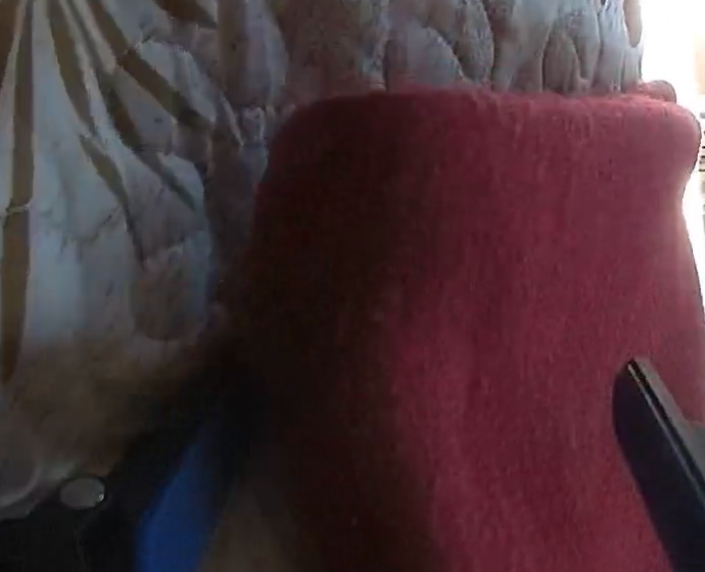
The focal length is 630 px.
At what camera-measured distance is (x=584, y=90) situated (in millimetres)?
200

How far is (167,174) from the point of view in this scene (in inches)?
4.15

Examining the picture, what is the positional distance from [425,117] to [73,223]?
0.197ft

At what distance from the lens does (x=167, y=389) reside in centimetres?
10.8

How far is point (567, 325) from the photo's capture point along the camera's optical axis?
0.13 metres

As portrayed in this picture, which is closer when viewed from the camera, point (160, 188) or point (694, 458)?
point (694, 458)

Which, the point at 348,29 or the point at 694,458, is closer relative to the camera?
the point at 694,458

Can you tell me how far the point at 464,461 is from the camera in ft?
0.35

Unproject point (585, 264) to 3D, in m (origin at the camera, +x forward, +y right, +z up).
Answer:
(0.136, 0.053, 0.004)

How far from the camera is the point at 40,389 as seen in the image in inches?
3.60

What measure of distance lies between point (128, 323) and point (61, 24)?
0.05 m

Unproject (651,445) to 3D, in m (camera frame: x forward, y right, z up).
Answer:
(0.095, 0.049, -0.028)

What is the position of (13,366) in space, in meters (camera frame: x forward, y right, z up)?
(0.088, -0.053, -0.014)

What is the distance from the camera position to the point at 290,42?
119mm

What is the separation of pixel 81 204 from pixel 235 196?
3.1 centimetres

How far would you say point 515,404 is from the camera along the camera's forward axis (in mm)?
119

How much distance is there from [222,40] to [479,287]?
0.217 feet

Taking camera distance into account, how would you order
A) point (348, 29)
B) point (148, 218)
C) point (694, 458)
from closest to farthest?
point (694, 458), point (148, 218), point (348, 29)

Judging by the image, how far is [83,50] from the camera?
0.295 ft

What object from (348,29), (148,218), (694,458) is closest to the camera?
(694,458)

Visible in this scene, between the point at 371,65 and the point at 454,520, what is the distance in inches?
3.78

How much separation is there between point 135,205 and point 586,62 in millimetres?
164
